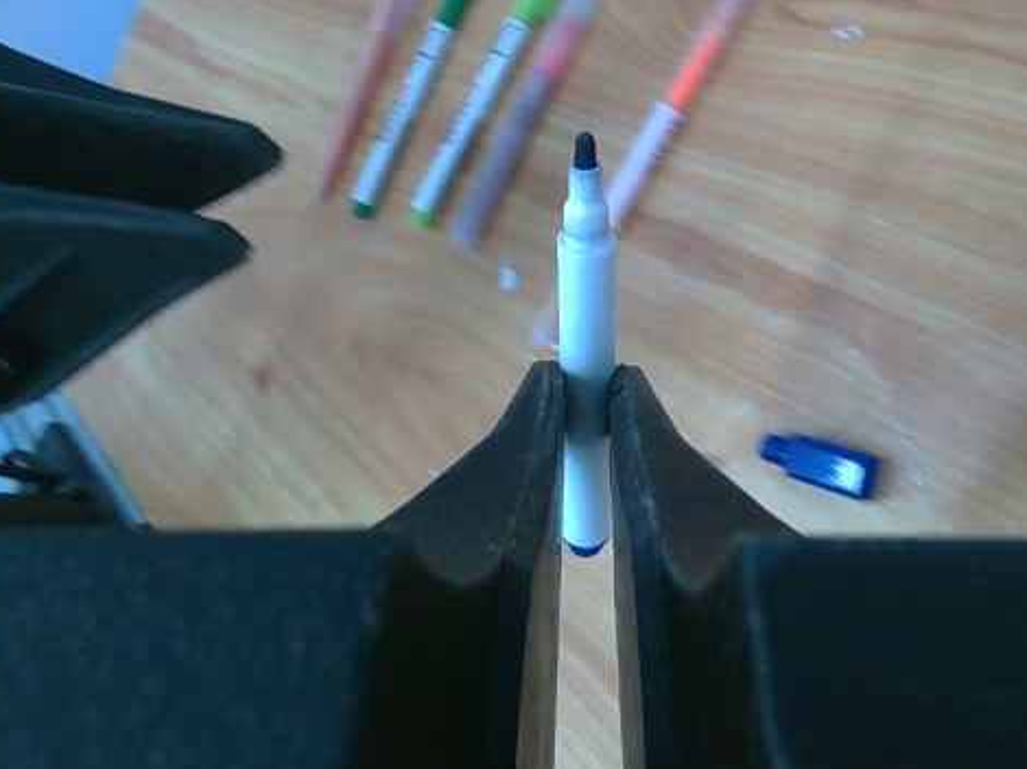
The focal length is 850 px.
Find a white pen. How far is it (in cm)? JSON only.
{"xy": [586, 252], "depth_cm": 12.7}
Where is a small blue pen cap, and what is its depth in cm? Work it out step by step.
Pixel: (844, 470)
Edges: (761, 443), (875, 481)
Size in pixels = sqrt((875 - 761)^2 + (481 - 443)^2) = 120 px
Physical size ≈ 3.5 cm
Distance from the camera = focal length * physical size / size in pixels = 850 * 3.5 / 120 = 24.8 cm
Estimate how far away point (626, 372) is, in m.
0.138
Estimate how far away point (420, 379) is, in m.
0.366
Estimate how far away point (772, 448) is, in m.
0.252
